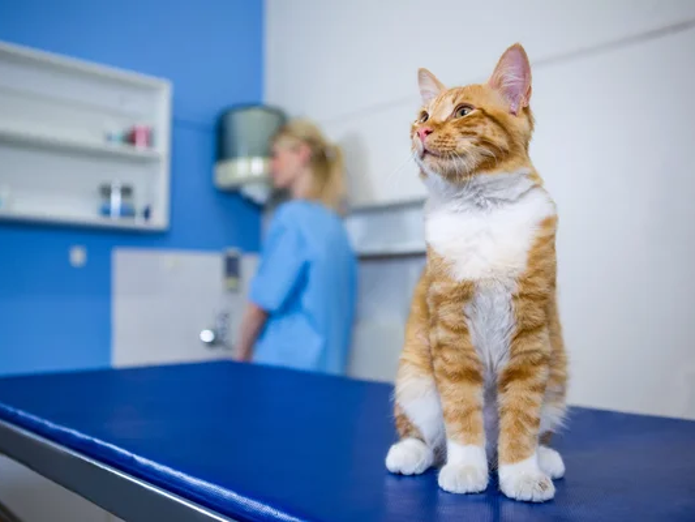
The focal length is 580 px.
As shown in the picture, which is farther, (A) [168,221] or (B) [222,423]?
(A) [168,221]

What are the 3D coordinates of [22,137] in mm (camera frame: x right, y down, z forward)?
(-1178, -447, 2121)

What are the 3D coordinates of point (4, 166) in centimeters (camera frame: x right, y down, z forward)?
(-129, -36, 220)

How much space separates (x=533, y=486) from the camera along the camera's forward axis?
548mm

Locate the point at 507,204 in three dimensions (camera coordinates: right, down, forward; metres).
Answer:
(0.16, -0.06, 0.59)

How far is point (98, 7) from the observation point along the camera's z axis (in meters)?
2.46

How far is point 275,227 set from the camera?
204 centimetres

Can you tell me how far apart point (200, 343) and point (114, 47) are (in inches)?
53.1

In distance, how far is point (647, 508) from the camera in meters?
0.54

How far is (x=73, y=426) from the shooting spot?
86cm

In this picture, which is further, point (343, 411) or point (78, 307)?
point (78, 307)

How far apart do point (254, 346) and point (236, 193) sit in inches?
39.0

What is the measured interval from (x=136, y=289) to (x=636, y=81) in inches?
80.7

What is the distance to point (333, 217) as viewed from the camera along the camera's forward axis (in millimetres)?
2100

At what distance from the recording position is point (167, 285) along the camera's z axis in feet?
8.62

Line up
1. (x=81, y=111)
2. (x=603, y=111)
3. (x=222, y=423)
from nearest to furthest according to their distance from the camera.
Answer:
(x=222, y=423) < (x=603, y=111) < (x=81, y=111)

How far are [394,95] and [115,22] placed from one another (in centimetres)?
127

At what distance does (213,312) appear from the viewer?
2.75 meters

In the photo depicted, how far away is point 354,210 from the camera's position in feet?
8.09

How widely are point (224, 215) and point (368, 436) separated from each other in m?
2.18

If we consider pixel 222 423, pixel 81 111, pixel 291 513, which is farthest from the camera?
pixel 81 111

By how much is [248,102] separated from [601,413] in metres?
2.41

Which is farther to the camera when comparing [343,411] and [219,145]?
[219,145]
